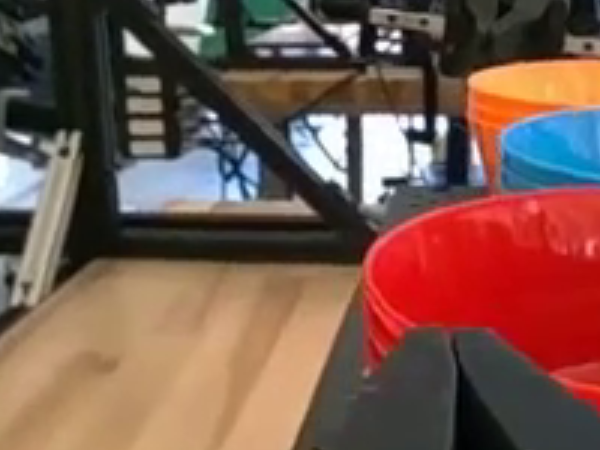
Question: Work out how far the spot at (58, 292) is from the spot at (532, 388).
Options: 28 inches | 14 inches
Answer: 28 inches

Question: Work out how far the spot at (226, 67) is from the spot at (301, 82).
Options: 8 inches | 16 inches
Answer: 8 inches

Question: Work out how far the spot at (454, 367) is from the spot at (223, 61).
Options: 76 inches | 147 inches | 40 inches
Answer: 76 inches

Question: Determine whether the spot at (58, 292) or the spot at (223, 61) is closer to the camera.
Options: the spot at (58, 292) | the spot at (223, 61)
Answer: the spot at (58, 292)

Question: Say the depth of the spot at (532, 388).
Options: 3 inches | 2 inches
Answer: 3 inches

Question: Depth difference? the spot at (301, 82) vs. the spot at (454, 367).
Options: 68 inches | 33 inches
Answer: 68 inches

Question: Check whether the spot at (226, 67) lies at a greater depth than the spot at (583, 220).
Options: Yes | No
Answer: Yes

